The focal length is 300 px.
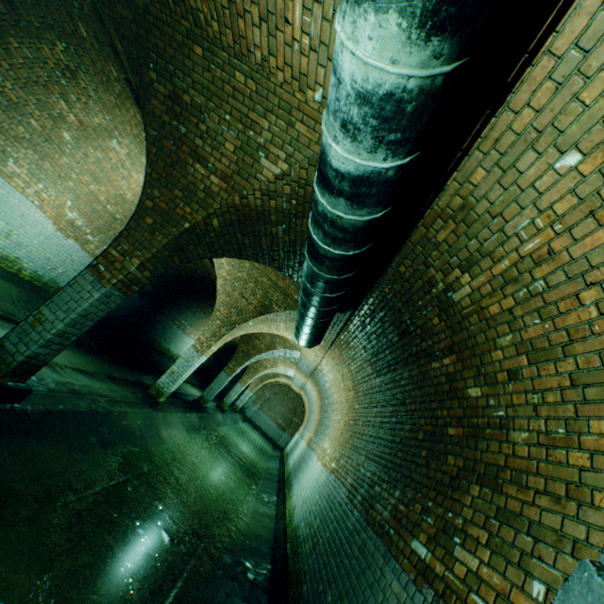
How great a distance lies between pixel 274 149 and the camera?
3422 millimetres

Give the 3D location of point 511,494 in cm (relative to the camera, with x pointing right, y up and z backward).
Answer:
(149, -137, -214)

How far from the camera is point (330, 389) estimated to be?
11.4 meters

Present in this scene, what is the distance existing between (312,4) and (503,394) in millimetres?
3371

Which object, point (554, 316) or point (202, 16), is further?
point (202, 16)

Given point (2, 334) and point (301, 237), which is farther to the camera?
point (2, 334)

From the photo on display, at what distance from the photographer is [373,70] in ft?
4.26

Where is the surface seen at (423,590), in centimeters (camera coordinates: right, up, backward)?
(96, -228, -238)

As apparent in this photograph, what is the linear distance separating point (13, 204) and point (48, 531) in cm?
722

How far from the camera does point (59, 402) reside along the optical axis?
4.79 m

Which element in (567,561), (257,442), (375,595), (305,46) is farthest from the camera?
(257,442)

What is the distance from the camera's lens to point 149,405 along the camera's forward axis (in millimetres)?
8094

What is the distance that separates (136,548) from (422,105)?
5.85 meters

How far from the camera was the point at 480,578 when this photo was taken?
79.1 inches

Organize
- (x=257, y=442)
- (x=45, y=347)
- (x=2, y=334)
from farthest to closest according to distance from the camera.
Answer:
(x=257, y=442) > (x=2, y=334) > (x=45, y=347)

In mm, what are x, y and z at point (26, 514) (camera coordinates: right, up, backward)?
(-2896, -2241, -3180)

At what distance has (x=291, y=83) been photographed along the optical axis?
9.37 ft

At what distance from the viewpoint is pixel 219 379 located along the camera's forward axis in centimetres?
1332

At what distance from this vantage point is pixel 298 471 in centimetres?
1124

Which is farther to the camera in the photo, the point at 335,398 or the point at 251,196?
the point at 335,398

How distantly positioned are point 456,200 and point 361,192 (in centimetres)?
113

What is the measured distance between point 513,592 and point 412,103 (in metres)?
2.74

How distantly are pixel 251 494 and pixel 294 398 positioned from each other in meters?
18.0
